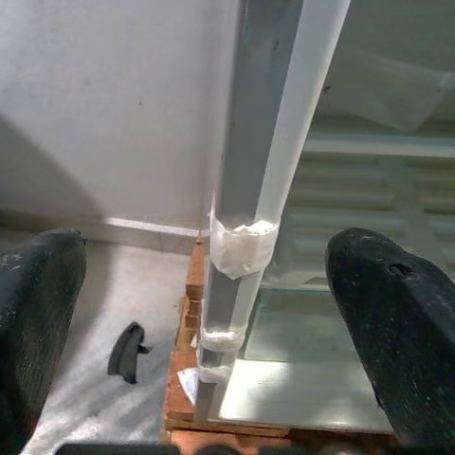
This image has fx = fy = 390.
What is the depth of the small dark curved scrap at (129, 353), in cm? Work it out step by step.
True size ≈ 11.1 cm
Edges: (119, 376), (141, 326)
Apparent size = sqrt((141 - 119)^2 + (376 - 326)^2) = 55 px
Distance = focal length * true size / apparent size = 390 * 11.1 / 55 = 78.7 cm
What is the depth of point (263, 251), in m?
0.196
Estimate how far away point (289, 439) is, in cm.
64.5
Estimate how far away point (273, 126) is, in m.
0.138
